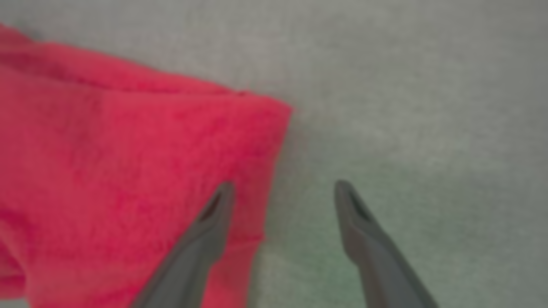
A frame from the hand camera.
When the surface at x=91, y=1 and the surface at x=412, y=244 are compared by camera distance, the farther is the surface at x=91, y=1.
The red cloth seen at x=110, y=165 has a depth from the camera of 16.4 cm.
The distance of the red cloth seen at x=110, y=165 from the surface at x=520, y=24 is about 32.8 cm.
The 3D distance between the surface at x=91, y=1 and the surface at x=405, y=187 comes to 30.2 cm.
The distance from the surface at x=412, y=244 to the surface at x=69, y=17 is 32.9 cm.
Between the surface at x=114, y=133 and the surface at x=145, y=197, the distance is 5.0 cm.
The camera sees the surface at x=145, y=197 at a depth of 15.9 cm.
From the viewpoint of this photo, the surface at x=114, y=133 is 16.6 cm away.
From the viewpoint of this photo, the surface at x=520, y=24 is 18.3 cm away.
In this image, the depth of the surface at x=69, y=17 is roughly 21.0 cm.
